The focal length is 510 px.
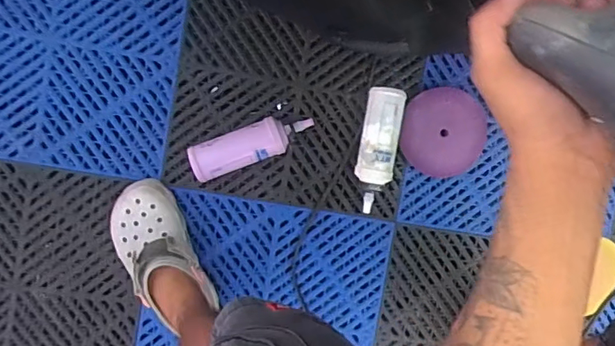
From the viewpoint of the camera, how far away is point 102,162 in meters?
0.809

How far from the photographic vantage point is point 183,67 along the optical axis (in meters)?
0.812

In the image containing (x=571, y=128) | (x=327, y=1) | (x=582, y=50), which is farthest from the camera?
(x=327, y=1)

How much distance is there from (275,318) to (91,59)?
1.923 feet

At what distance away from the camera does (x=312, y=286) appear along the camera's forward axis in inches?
34.34

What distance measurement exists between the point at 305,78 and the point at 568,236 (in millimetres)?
614

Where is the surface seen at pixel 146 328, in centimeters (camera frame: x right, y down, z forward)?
(-27.2, 26.3, 85.9)

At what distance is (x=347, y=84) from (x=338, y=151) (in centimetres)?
11.3

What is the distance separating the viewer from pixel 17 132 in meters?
0.789

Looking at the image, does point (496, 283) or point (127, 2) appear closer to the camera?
point (496, 283)

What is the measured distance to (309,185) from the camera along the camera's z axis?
0.856 m

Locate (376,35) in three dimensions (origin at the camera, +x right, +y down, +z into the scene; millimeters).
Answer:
(67, -134, 495)

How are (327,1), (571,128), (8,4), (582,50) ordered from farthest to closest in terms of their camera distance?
1. (8,4)
2. (327,1)
3. (571,128)
4. (582,50)

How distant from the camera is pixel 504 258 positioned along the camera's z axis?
0.283 m

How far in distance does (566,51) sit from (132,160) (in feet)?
2.309

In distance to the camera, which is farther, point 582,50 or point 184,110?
point 184,110

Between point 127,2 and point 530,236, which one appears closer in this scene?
point 530,236

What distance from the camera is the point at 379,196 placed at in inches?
34.30

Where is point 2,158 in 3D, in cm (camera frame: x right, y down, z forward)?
(-46.9, -2.3, 78.3)

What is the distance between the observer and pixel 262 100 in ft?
2.757

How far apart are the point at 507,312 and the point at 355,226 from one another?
23.64 inches

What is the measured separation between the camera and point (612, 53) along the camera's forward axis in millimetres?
238
